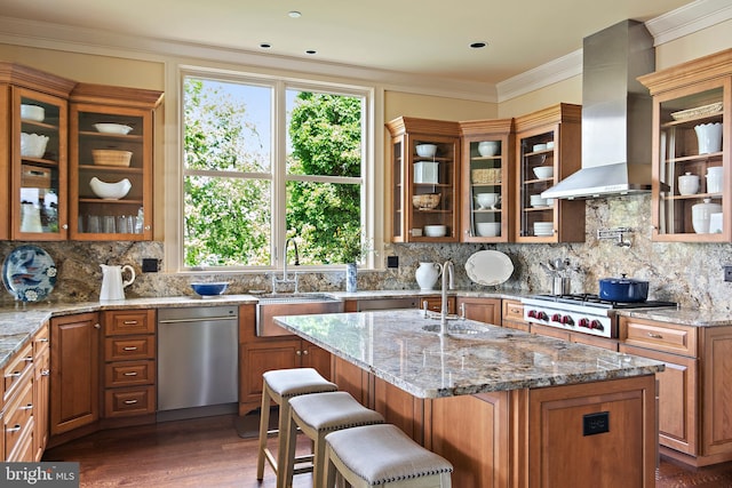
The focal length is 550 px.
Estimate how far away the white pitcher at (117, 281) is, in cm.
424.2
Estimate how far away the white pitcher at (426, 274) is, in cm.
529.7
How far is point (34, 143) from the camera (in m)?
3.854
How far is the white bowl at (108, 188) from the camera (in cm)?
425.4
